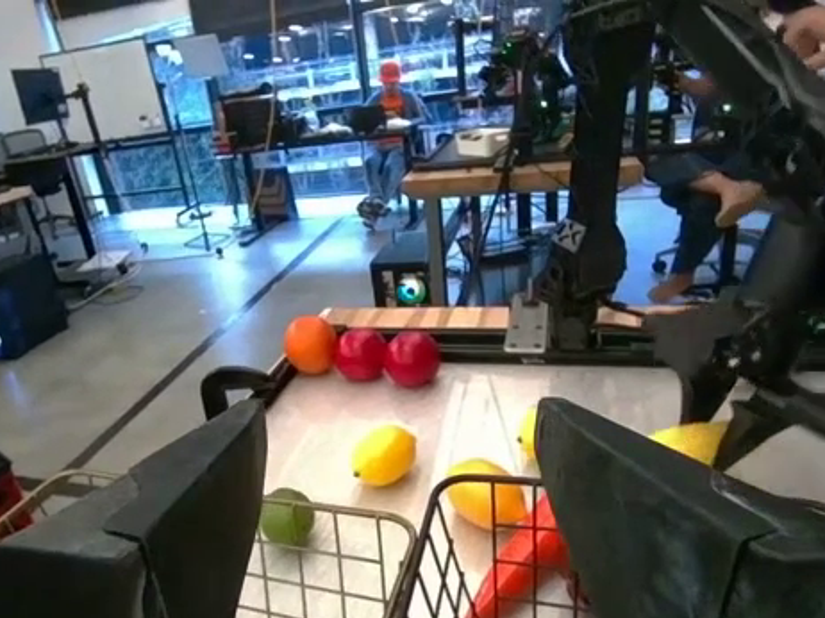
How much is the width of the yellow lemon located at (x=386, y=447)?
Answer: Approx. 2.3 inches
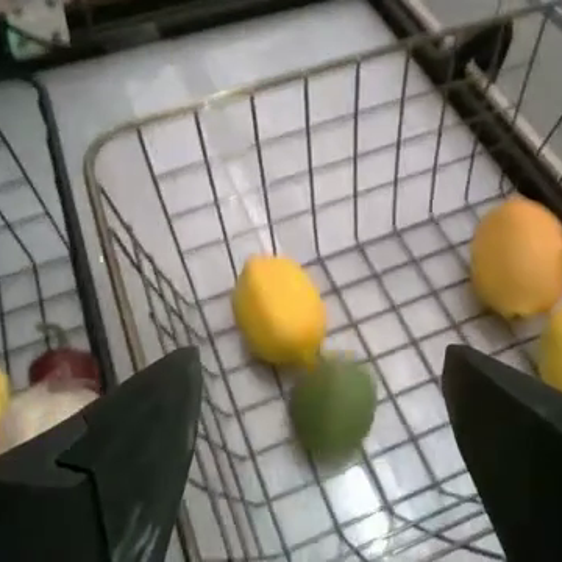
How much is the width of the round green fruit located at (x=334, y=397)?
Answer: Approx. 1.8 inches
